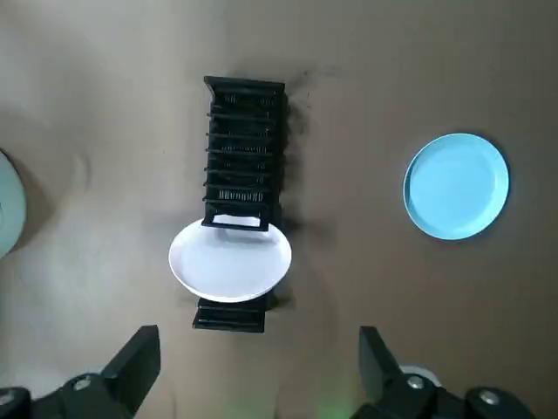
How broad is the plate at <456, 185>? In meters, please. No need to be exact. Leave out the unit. 0.18
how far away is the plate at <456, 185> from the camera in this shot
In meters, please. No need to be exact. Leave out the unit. 0.59
